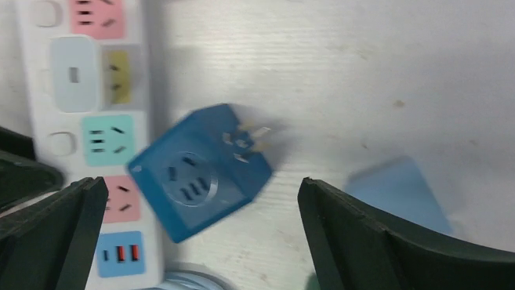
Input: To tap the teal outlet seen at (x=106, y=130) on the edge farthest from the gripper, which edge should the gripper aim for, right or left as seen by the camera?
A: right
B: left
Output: B
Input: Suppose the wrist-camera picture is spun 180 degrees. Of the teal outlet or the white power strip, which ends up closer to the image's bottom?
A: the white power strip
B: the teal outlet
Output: A
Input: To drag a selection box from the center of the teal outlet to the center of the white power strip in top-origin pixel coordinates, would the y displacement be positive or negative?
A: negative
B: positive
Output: A
